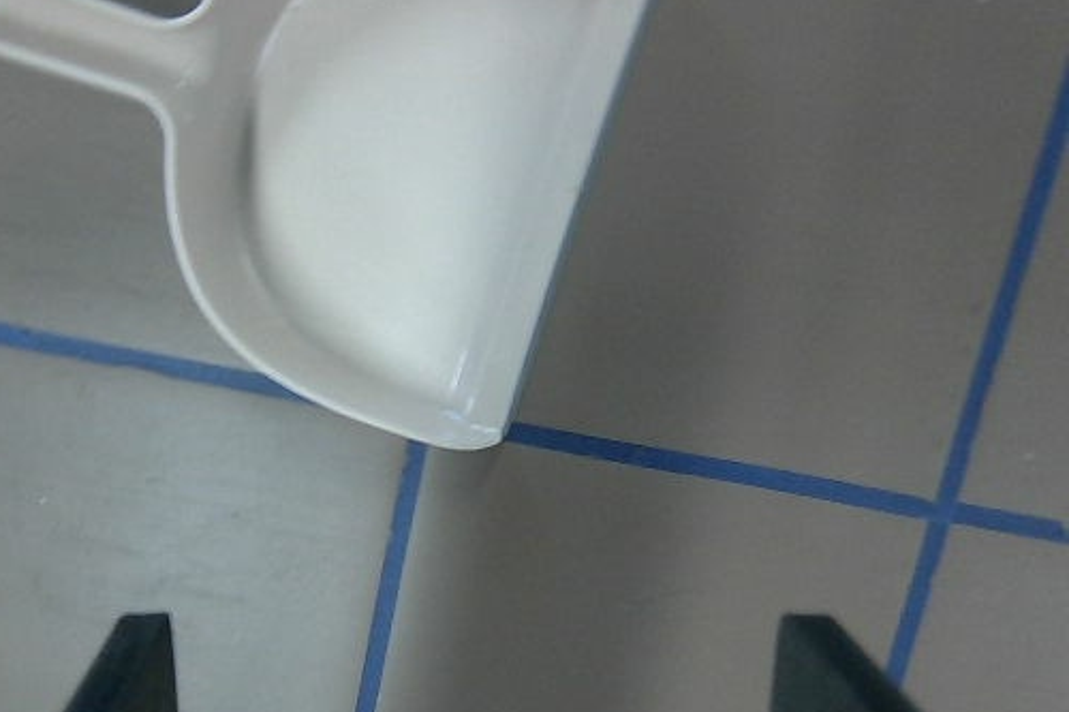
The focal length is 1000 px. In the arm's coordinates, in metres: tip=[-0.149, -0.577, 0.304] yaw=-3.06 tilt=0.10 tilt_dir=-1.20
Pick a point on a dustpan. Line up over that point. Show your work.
Dustpan: at (381, 93)
Where the gripper would land: (462, 432)
Offset right in the image ~ -0.033 m
Offset up in the image ~ 0.146 m
Image right, in the arm's axes = (cos(yaw), sin(yaw)) = (cos(-3.06), sin(-3.06)) = (-0.997, -0.082)
Image up, in the arm's axes = (-sin(yaw), cos(yaw)) = (0.082, -0.997)
Move = offset right * image right + offset up * image up = -0.033 * (-0.997, -0.082) + 0.146 * (0.082, -0.997) = (0.045, -0.143) m
Goal = tip + move = (-0.149, -0.577) + (0.045, -0.143) = (-0.104, -0.720) m
Distance to move = sqrt(0.045**2 + (-0.143)**2) = 0.150 m
Lined up before moving (within 0.02 m)? 0.150 >= 0.02, so no
